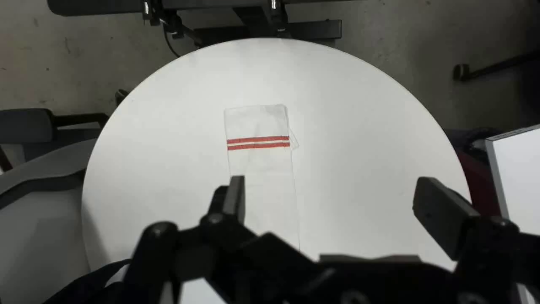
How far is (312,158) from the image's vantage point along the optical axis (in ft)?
2.23

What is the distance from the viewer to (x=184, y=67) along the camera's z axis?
67.7cm

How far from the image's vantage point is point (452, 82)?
1544 mm

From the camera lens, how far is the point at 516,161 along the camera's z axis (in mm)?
556

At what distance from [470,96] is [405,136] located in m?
1.17

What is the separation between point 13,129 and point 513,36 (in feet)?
6.79

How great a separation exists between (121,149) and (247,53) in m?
0.37

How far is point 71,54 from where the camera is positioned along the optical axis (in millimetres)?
1627

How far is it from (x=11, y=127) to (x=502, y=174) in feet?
4.18

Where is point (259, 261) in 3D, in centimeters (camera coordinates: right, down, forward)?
(-0.4, 3.1, 8.7)

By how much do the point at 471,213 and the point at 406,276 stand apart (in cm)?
5.6

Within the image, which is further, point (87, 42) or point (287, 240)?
point (87, 42)

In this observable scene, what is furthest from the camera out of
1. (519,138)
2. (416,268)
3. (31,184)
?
(31,184)

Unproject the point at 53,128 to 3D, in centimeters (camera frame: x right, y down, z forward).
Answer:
(-67.0, -7.6, 95.0)

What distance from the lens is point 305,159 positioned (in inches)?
26.85

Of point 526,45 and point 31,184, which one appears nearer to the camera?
point 31,184

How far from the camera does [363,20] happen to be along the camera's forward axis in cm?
153.5

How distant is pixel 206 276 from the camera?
0.11m

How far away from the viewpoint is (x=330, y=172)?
0.68 metres

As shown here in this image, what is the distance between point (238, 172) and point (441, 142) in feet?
1.43

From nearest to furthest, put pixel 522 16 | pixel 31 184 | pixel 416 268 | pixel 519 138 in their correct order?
pixel 416 268 → pixel 519 138 → pixel 31 184 → pixel 522 16

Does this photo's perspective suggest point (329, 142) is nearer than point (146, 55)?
Yes

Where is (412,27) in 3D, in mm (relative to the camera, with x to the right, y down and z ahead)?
(690, -616, 1517)
